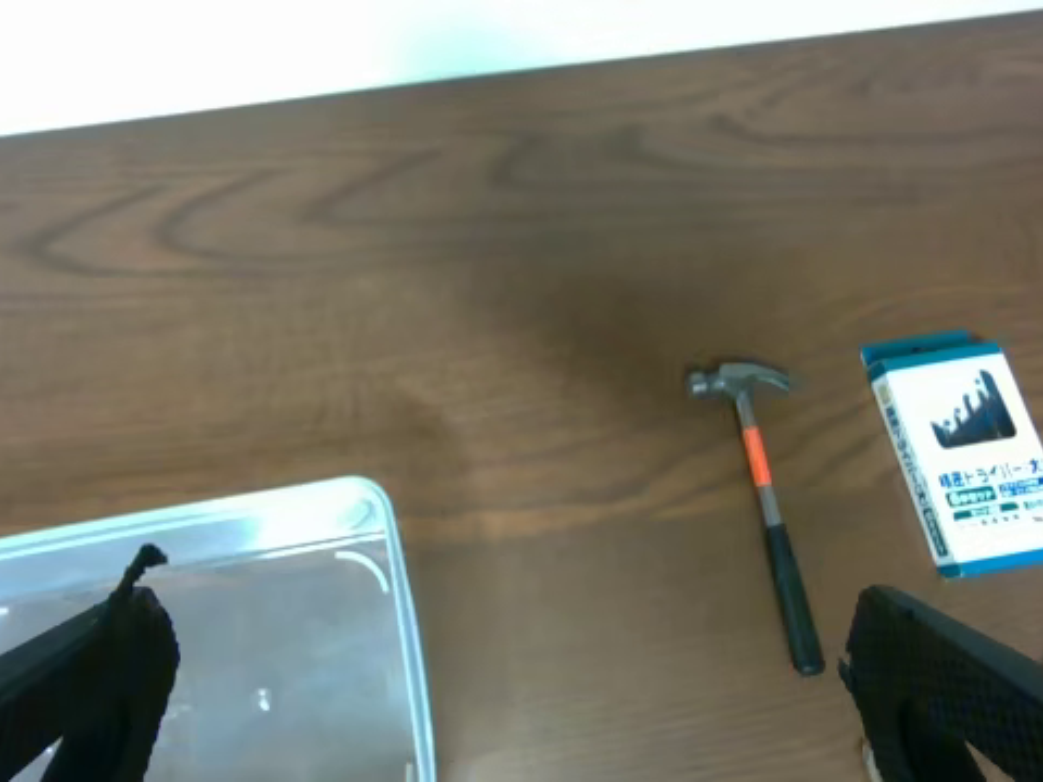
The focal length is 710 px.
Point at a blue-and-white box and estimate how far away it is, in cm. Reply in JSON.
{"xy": [996, 518], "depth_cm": 39.7}
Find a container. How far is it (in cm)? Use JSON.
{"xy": [281, 583], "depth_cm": 41.1}
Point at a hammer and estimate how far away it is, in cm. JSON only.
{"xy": [731, 381], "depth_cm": 44.1}
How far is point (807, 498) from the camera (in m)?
0.425
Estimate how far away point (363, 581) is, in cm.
41.1
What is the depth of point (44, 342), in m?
0.466
